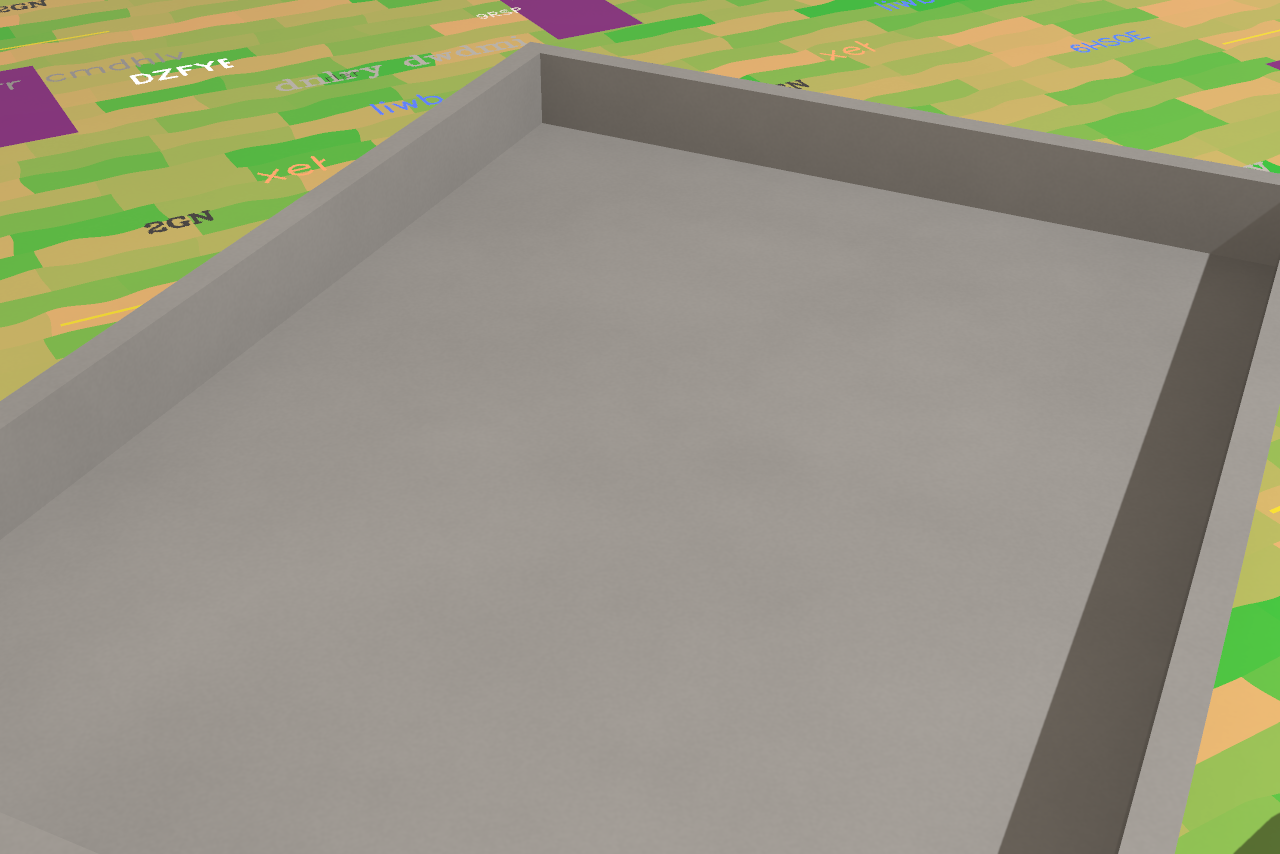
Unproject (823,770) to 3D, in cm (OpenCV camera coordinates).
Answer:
(2.4, 4.6, 21.1)

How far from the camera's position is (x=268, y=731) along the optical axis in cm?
21.7

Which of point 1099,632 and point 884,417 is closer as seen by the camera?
point 1099,632

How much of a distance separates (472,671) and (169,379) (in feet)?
0.299

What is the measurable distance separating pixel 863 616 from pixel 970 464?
46mm

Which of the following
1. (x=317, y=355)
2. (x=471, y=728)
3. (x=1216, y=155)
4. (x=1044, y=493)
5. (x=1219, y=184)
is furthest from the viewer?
(x=1216, y=155)

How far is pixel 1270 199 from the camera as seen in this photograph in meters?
0.324

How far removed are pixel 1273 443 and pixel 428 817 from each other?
0.167 meters

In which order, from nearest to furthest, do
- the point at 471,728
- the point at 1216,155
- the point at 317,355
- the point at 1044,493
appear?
the point at 471,728
the point at 1044,493
the point at 317,355
the point at 1216,155

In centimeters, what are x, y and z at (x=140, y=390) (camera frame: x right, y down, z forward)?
(-8.6, -0.6, 27.4)

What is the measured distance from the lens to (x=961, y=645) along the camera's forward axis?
0.762ft

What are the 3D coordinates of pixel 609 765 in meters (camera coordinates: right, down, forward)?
(-0.004, 0.045, 0.212)

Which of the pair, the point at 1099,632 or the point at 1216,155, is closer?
the point at 1099,632

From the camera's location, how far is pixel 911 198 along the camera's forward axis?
0.356 meters

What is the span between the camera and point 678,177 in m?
0.365

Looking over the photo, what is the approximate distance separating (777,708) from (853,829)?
0.023 metres

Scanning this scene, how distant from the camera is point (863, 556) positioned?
0.818 ft

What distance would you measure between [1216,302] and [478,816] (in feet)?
0.632

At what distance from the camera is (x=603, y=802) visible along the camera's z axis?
8.12 inches

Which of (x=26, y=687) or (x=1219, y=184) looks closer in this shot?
(x=26, y=687)

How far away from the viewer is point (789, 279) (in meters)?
0.324

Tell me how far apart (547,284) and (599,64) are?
0.078 m

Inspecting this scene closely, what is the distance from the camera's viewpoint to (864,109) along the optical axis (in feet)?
1.157
